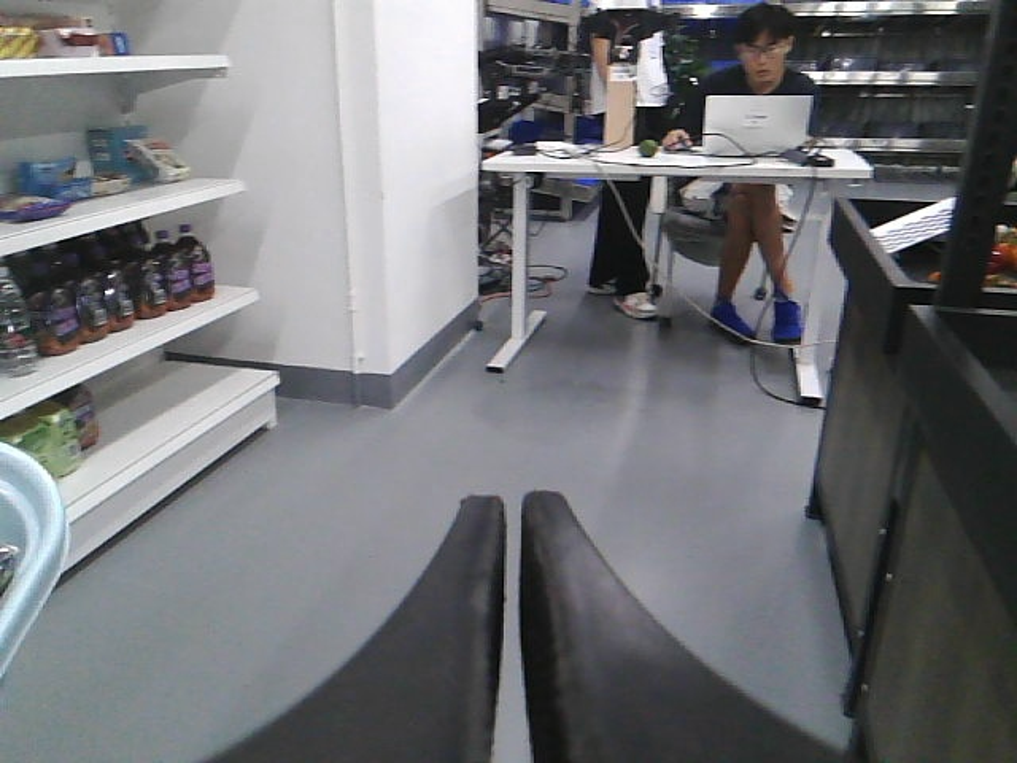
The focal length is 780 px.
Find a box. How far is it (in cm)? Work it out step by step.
Pixel: (107, 143)
Edges: (117, 128), (118, 174)
Span in pixels = sqrt((118 - 117)^2 + (174 - 128)^2) = 46 px
Actual span: about 12.2 cm
Depth = focal length * actual span / span in pixels = 780 * 12.2 / 46 = 206.9 cm
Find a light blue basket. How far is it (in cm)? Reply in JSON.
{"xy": [34, 517], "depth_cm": 33.1}
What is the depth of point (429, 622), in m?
0.08
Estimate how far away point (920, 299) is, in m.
1.08
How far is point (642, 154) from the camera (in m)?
2.64
